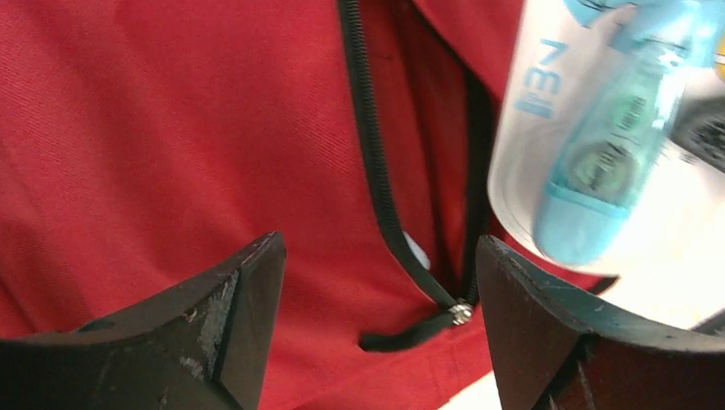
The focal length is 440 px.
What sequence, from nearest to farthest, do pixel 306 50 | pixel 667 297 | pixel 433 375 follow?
pixel 306 50 → pixel 433 375 → pixel 667 297

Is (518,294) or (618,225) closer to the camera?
(518,294)

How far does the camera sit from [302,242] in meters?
0.203

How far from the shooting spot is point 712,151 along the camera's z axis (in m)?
0.116

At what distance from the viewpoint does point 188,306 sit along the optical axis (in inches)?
3.36

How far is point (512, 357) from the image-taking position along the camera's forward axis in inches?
4.22

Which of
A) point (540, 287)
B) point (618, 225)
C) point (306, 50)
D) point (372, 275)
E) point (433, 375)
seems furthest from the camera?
point (433, 375)

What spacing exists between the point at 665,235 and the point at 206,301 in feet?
0.482

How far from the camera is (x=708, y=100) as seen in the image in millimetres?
112

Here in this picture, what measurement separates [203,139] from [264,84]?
0.035m

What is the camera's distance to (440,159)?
0.222 m

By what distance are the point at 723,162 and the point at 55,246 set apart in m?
0.238

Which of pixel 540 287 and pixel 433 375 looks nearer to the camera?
pixel 540 287

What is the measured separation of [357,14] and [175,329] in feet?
0.421

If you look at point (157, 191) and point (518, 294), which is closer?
point (518, 294)

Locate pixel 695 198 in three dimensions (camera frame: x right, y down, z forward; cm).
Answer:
(10.7, -0.2, 13.5)

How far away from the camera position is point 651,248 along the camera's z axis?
0.490ft

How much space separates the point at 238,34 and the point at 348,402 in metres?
0.206

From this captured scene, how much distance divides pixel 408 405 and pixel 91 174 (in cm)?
21.4

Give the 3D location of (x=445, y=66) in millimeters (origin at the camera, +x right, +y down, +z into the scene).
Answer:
(41, -67, 207)

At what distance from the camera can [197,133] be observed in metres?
0.182

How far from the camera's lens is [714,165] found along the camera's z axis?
11.7 centimetres

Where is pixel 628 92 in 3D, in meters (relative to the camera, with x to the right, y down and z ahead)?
(0.075, -0.032, 0.118)
